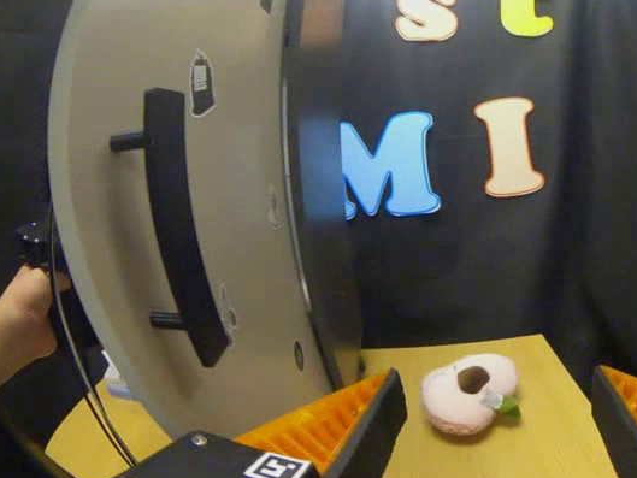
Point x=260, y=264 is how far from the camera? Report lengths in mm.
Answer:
355 millimetres.
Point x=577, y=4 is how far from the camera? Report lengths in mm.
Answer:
758 millimetres.
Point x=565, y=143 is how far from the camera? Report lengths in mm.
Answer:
819 millimetres.
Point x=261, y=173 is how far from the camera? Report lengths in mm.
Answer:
374 millimetres.
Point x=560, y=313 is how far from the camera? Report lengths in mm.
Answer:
875 millimetres.
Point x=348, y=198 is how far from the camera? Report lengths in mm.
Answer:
990 millimetres.
